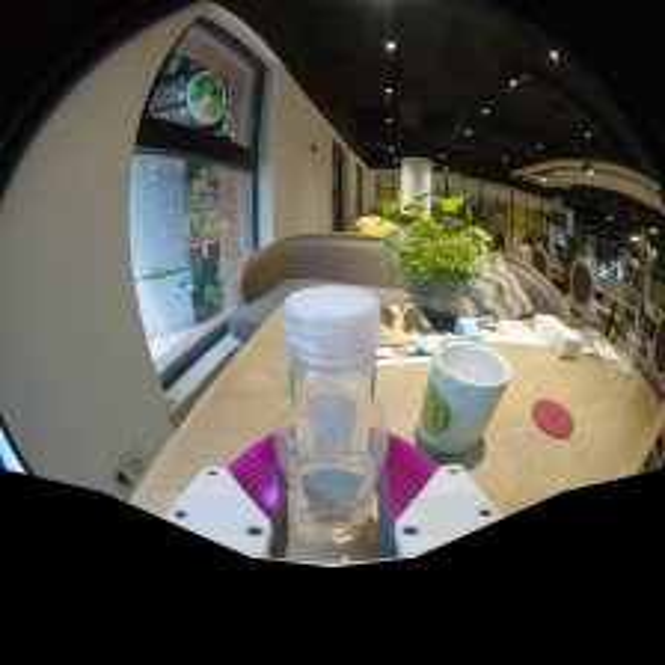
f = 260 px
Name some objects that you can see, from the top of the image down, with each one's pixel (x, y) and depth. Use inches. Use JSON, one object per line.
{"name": "yellow cushion", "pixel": [366, 224], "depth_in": 85.9}
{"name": "gray sofa", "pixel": [298, 262], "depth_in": 60.3}
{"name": "potted green plant", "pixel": [437, 262], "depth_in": 18.7}
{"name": "striped pillow", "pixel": [482, 295], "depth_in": 47.0}
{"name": "white cup", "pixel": [467, 381], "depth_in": 7.9}
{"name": "wall power outlet", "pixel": [129, 455], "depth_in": 20.5}

